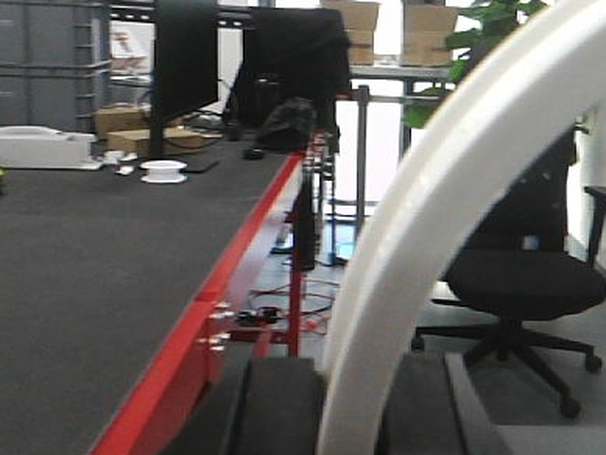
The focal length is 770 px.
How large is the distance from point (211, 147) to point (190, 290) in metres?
1.096

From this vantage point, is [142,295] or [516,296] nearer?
[142,295]

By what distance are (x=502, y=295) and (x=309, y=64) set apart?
94.7 centimetres

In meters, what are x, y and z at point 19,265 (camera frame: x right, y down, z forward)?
(-0.445, 0.059, 1.239)

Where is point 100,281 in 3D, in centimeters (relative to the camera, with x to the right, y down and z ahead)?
(-30.2, 8.0, 117.0)

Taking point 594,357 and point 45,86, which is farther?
point 594,357

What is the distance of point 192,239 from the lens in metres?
1.368

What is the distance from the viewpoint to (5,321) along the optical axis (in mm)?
1030

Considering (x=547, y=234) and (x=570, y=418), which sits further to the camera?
(x=547, y=234)

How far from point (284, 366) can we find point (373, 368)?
2.3 centimetres

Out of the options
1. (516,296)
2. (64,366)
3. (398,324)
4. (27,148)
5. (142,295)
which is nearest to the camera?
(398,324)

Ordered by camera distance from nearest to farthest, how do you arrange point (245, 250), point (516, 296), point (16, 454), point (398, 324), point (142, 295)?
point (398, 324) < point (16, 454) < point (142, 295) < point (245, 250) < point (516, 296)

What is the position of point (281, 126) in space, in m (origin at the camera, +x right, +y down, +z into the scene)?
(-0.061, -0.281, 2.139)

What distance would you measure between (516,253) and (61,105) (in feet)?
4.760

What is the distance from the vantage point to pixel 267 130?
2.168 meters

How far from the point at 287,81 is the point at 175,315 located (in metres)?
1.541

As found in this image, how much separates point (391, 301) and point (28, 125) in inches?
90.68

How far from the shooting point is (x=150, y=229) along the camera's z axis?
141.5 cm

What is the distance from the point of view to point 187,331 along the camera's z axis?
1016 mm

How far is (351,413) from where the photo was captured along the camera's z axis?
3.68 inches

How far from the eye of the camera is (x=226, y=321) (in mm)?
1119

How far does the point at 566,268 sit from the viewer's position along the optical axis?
7.597 feet

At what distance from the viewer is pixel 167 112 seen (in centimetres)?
173.2
